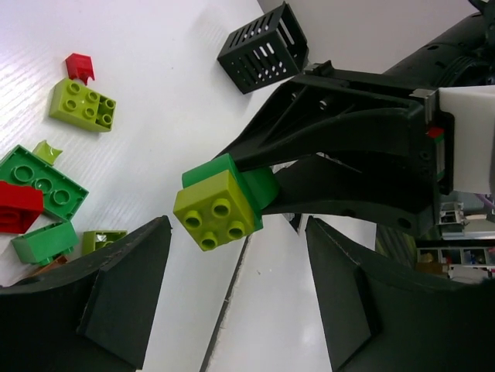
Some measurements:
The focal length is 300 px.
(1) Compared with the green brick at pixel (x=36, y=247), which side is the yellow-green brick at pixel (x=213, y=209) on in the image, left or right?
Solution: Right.
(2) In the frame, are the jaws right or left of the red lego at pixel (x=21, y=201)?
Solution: Right.
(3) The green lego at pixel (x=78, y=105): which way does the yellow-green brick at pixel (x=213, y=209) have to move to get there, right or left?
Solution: Left.
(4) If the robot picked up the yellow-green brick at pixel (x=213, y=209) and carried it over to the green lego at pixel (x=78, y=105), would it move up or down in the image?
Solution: Up.
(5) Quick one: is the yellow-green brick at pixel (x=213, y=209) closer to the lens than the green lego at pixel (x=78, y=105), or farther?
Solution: Closer.
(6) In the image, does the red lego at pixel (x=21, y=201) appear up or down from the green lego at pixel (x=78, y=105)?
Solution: Down.
